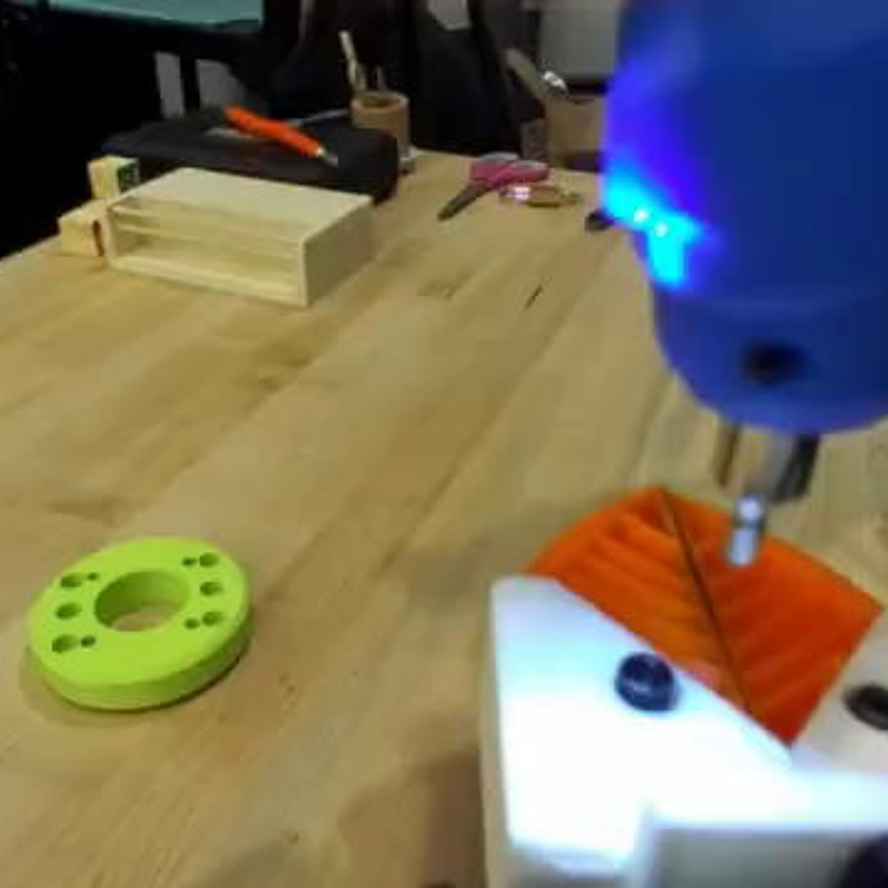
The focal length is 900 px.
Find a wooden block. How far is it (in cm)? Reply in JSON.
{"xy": [255, 238], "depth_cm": 67.6}
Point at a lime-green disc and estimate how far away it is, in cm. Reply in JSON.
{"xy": [141, 617], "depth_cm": 39.2}
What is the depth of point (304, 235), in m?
0.654
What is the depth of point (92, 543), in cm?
43.8
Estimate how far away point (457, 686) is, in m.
0.367
